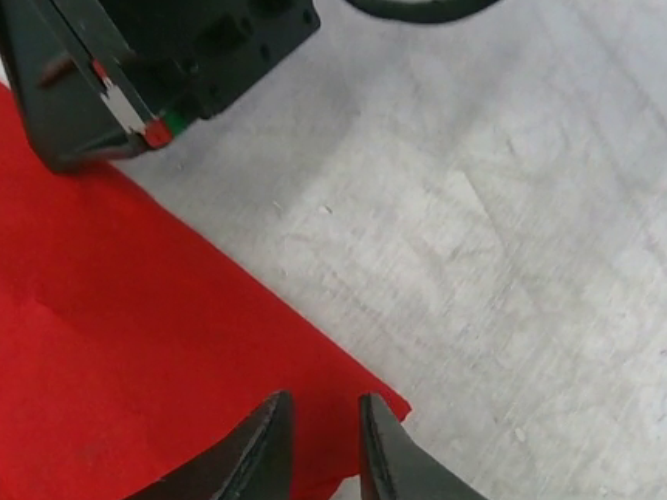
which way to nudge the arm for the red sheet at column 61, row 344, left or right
Left
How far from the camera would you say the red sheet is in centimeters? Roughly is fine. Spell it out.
Eighteen centimetres
